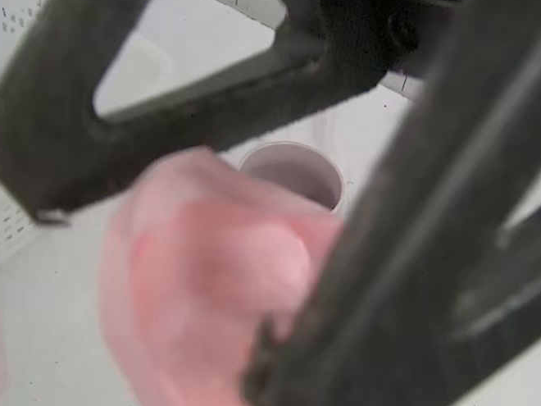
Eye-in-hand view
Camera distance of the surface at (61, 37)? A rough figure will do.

It's 7 centimetres away.

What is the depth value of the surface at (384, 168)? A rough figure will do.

Looks like 5 centimetres.

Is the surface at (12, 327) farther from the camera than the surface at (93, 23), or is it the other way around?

The surface at (12, 327) is farther.

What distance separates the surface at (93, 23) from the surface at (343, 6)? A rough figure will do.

Estimated: 5 centimetres.

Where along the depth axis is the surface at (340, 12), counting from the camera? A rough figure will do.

It's roughly 11 centimetres from the lens.

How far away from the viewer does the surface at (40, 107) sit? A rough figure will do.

Close to 7 centimetres.

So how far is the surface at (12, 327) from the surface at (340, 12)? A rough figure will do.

Looks like 40 centimetres.

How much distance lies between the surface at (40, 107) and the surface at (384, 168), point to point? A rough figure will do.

Roughly 4 centimetres.

